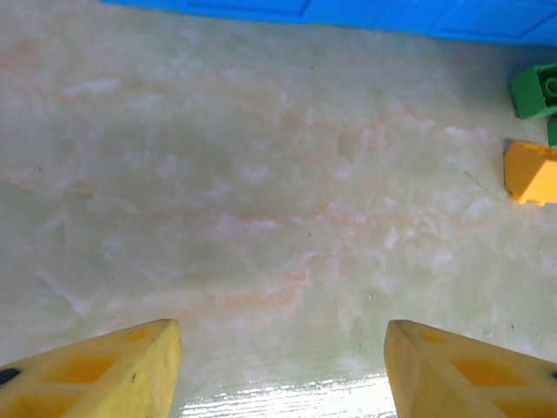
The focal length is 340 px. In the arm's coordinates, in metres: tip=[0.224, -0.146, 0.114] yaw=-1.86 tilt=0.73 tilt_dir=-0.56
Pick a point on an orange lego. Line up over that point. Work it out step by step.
Orange lego: pixel (531, 163)
Spot straight below the gripper: (240, 293)
Gap right in the picture ≈ 0.185 m
Gap up in the picture ≈ 0.085 m
Picture right, in the arm's axes = (cos(yaw), sin(yaw)) = (cos(-1.86), sin(-1.86)) = (-0.285, -0.958)
Picture up, in the arm's axes = (-sin(yaw), cos(yaw)) = (0.958, -0.285)
Move = gap right × picture right + gap up × picture up = 0.185 × (-0.285, -0.958) + 0.085 × (0.958, -0.285) = (0.029, -0.201) m
Target = tip + move = (0.224, -0.146) + (0.029, -0.201) = (0.253, -0.347) m
Length of the move = √(0.029² + (-0.201)²) = 0.203 m
Lined up already (within 0.02 m)? 0.203 ≥ 0.02, so no
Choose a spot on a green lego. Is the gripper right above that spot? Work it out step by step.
Green lego: pixel (534, 87)
Spot straight below the gripper: (240, 293)
Gap right in the picture ≈ 0.195 m
Gap up in the picture ≈ 0.140 m
Picture right, in the arm's axes = (cos(yaw), sin(yaw)) = (cos(-1.86), sin(-1.86)) = (-0.285, -0.958)
Picture up, in the arm's axes = (-sin(yaw), cos(yaw)) = (0.958, -0.285)
Move = gap right × picture right + gap up × picture up = 0.195 × (-0.285, -0.958) + 0.140 × (0.958, -0.285) = (0.079, -0.227) m
Target = tip + move = (0.224, -0.146) + (0.079, -0.227) = (0.303, -0.373) m
Length of the move = √(0.079² + (-0.227)²) = 0.240 m
Lined up (within 0.02 m)? 0.240 ≥ 0.02, so no
